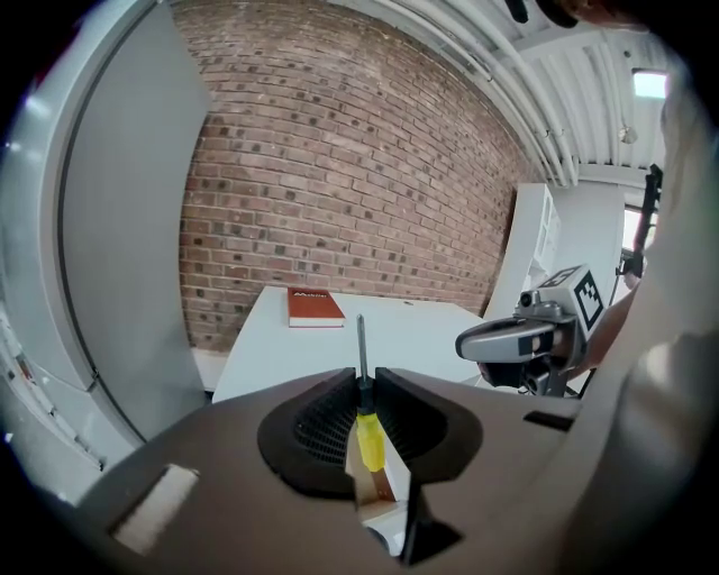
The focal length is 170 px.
Query: Does the point at [485, 213] appear deeper in the image than the screwdriver @ [367, 435]?
Result: Yes.
Query: checking depth order, the point at [326, 206] or the point at [467, 251] nearer the camera?
Result: point at [326, 206]
Query: distance the screwdriver @ [367, 435] and the point at [326, 206]
(Unit: meters) Just the number.
Result: 0.780
Query: Judge whether the point at [413, 228] lies more than 2 m away from the camera.
Result: No.
Query: Is the point at [280, 364] less than 0.8 m out from the lens?
Result: Yes.
Query: If I'm looking through this camera, how far away is the point at [299, 255] (meters)? Just the number.
Result: 0.732
Query: Estimate the distance between the camera and the point at [434, 299]. (Unit: meters) Just the number.
Result: 1.136
